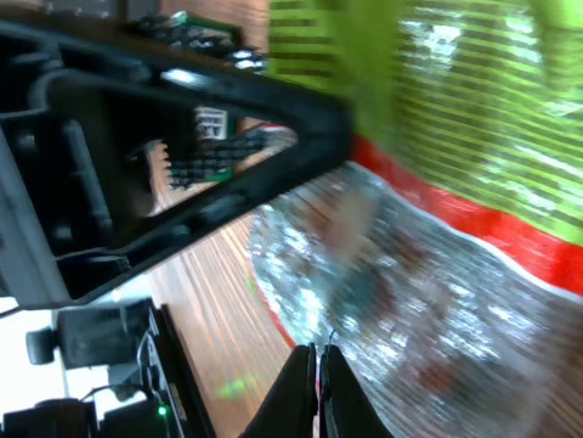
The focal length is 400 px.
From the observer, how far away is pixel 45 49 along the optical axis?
0.078m

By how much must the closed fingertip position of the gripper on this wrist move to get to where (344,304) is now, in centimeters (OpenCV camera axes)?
(1.6, 0.1, 6.8)

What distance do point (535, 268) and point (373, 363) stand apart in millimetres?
79

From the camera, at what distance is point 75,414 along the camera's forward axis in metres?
0.369

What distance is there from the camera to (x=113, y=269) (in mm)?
96

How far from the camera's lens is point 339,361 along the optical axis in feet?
0.263

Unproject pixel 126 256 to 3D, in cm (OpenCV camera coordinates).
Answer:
(-3.9, 0.9, 9.5)

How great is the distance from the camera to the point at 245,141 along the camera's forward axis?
0.168 meters

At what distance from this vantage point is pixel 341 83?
14.1 cm

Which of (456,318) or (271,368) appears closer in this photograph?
(456,318)

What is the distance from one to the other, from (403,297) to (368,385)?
46 millimetres

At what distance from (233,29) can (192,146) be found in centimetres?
10.6

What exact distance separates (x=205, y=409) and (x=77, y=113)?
1.223 ft

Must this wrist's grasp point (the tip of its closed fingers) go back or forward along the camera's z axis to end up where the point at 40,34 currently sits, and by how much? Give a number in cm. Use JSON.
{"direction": "back", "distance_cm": 2.0}

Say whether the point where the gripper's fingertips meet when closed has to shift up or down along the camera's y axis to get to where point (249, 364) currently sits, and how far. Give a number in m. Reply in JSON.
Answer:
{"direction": "down", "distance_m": 0.066}

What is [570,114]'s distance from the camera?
0.083 m

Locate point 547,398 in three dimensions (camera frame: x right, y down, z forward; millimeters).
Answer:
(65, 46, 96)

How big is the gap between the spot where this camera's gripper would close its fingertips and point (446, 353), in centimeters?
5.1

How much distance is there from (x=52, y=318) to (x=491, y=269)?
3.096m

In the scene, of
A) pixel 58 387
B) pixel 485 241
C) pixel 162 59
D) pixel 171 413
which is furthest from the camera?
pixel 58 387

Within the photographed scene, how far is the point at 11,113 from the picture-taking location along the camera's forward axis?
0.079 meters

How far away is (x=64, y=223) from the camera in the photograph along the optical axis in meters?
0.090

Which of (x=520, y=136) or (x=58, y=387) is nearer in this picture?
(x=520, y=136)

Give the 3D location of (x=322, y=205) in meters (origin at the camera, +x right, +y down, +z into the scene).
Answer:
(0.014, -0.006, 0.172)

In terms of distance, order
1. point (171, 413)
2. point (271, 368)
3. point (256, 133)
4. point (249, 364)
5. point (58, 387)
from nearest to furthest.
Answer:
point (256, 133) → point (271, 368) → point (249, 364) → point (171, 413) → point (58, 387)

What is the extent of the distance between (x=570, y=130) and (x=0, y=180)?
0.397 ft

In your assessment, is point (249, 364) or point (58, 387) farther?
point (58, 387)
